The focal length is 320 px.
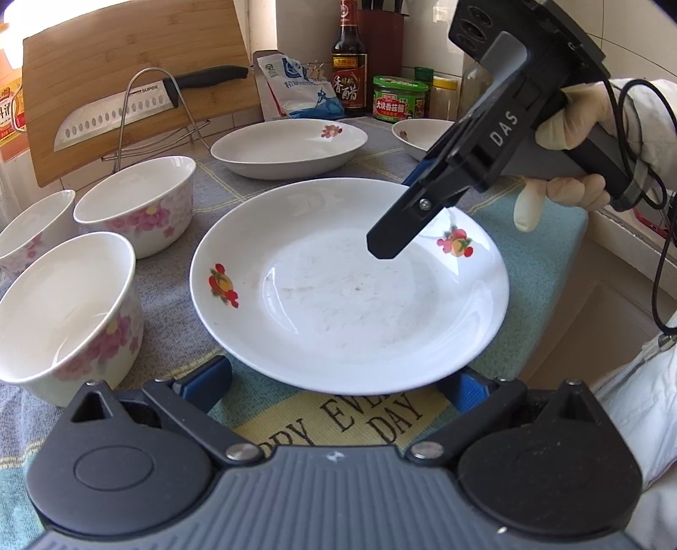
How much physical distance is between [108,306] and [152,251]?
0.06 m

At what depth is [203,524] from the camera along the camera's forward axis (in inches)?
1.40

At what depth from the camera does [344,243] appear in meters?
0.22

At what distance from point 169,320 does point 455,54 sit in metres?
0.65

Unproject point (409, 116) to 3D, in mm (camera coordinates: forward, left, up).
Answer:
(497, -132, 299)

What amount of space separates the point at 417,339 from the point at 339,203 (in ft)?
0.41

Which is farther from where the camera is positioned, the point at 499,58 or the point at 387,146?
the point at 387,146

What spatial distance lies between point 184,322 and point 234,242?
6.0 cm

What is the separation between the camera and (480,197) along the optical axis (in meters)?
0.30

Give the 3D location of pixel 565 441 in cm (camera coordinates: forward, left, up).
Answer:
(4.9, -5.1, -3.5)

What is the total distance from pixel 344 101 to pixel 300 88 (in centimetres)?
10.0

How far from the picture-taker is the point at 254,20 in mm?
467

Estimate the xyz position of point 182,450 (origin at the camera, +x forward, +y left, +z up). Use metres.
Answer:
(0.054, 0.032, -0.035)

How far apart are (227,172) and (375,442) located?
0.33 metres

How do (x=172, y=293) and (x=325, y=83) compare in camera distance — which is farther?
(x=325, y=83)

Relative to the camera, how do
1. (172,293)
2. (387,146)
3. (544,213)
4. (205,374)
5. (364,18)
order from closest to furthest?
(205,374) < (172,293) < (544,213) < (387,146) < (364,18)

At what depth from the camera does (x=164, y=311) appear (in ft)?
0.59

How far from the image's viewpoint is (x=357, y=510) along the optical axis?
4.2cm

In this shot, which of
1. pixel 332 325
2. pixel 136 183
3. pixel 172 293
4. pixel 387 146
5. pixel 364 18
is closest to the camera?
pixel 332 325

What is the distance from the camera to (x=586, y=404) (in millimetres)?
64

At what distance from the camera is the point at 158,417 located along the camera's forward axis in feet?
0.27

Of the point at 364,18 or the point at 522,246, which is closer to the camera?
the point at 522,246

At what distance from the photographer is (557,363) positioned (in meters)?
0.56
